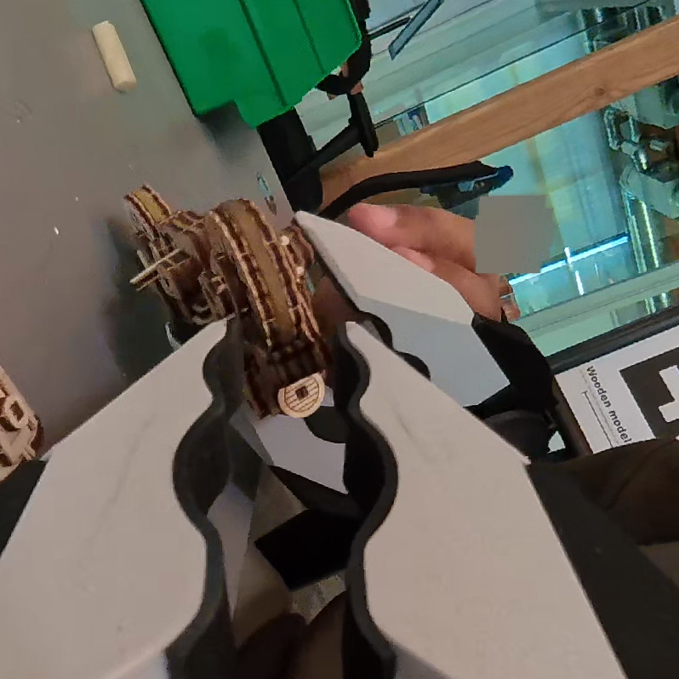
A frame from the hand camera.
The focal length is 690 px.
Query: Ranking the spot at 642,673 and the spot at 272,420 by distance from the camera, which comes out farther?
Result: The spot at 272,420
Query: Estimate depth: the spot at 15,54. (Unit: m) Roughly is fine.
Result: 0.22 m
Query: the depth at the spot at 146,230 in m? Roughly is fine.
Result: 0.20 m
Query: From the spot at 642,673, how far is the spot at 15,54 in m? Roughly is fine.
Result: 0.24 m
Query: Estimate the distance that separates the spot at 272,420 and the spot at 146,230. (Unit: m) Roughly is fine.
Result: 0.07 m
